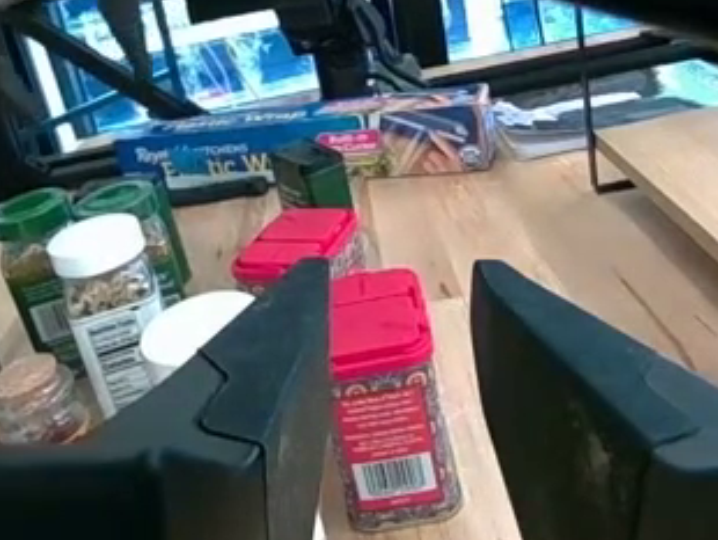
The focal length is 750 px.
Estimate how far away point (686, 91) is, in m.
0.667
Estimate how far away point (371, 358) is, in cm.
26.9
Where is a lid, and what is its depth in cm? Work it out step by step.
Position in the image: (96, 246)
Opposite edges: (52, 259), (143, 232)
Span in pixels = √((143 - 52)² + (259 - 232)²) = 95 px
Real span ≈ 4.2 cm
Distance from the camera = focal length × real span / span in pixels = 750 × 4.2 / 95 = 33.2 cm
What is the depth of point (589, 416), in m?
0.067
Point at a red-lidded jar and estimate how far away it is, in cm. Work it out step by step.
Position in the image: (399, 478)
Opposite edges: (362, 275), (409, 525)
Span in pixels = √((409 - 362)² + (525 - 275)²) = 254 px
Real span ≈ 9.9 cm
Distance from the camera = focal length × real span / span in pixels = 750 × 9.9 / 254 = 29.2 cm
